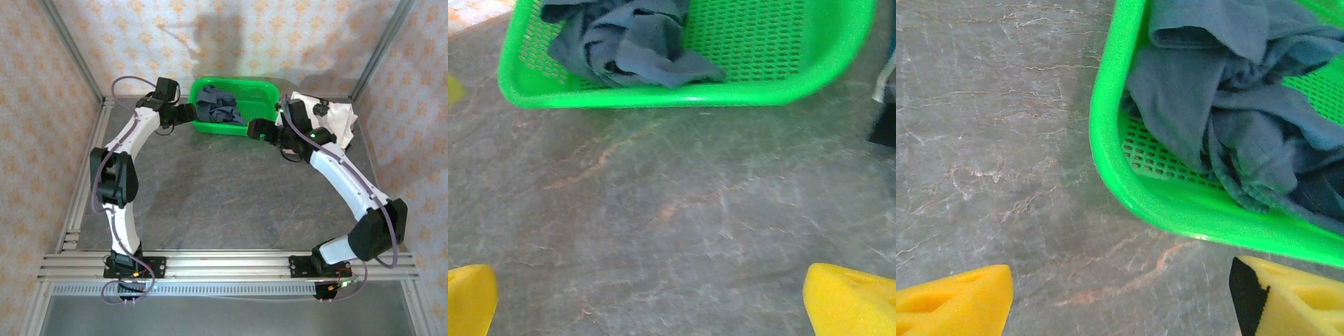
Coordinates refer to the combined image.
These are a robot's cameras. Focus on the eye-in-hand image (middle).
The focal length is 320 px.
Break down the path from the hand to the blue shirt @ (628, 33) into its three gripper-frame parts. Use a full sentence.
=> The end effector reaches the blue shirt @ (628, 33) with its fingertips after moving 1.8 centimeters to the left, 5.2 centimeters up and 22.3 centimeters forward.
